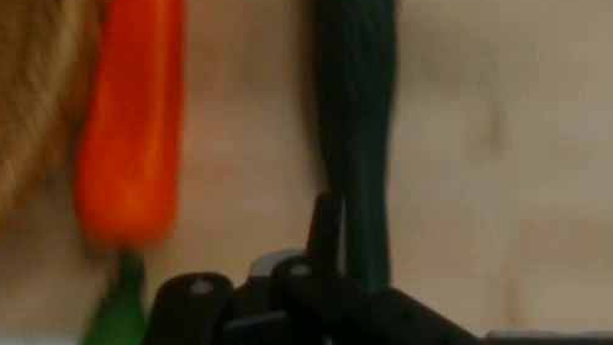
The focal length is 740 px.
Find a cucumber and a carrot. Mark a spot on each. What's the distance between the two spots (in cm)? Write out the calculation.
Cucumber: at (353, 32), depth ≈ 32.1 cm
Carrot: at (136, 106), depth ≈ 32.3 cm
Gap in the image plane ≈ 9.9 cm
Depth gap = 32.3 - 32.1 = 0.2 cm
Distance = √(gap in the image plane² + depth gap²) = √(9.9² + 0.2²) = 9.9 cm
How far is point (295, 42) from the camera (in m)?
0.349
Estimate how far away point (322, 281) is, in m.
0.126
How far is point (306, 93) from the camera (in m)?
0.347
